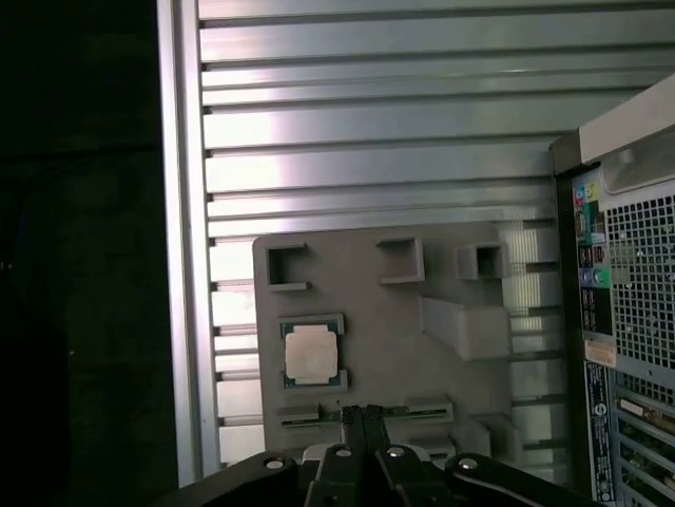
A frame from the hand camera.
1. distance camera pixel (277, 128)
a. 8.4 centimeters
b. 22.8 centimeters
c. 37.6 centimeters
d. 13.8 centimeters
c
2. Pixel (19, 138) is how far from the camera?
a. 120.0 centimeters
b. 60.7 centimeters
a
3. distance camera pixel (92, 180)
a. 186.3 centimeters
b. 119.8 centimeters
b
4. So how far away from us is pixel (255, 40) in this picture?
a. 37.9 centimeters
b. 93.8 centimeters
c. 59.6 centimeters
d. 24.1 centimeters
a
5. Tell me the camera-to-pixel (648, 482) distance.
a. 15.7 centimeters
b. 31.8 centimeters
b
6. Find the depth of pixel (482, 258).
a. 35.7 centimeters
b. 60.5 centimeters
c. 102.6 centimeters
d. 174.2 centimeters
a
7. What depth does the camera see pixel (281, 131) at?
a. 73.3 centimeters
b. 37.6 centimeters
b
